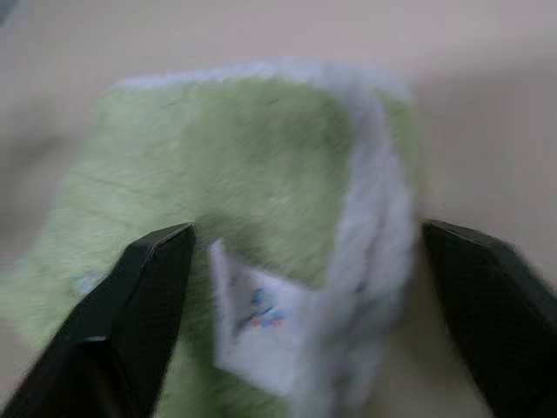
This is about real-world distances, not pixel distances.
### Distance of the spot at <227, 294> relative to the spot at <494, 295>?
Roughly 6.5 cm in a straight line.

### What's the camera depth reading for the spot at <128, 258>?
Roughly 7.1 cm from the viewpoint.

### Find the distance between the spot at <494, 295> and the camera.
Its depth is about 6.7 cm.

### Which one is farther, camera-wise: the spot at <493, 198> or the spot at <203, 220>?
The spot at <203, 220>, I'd say.

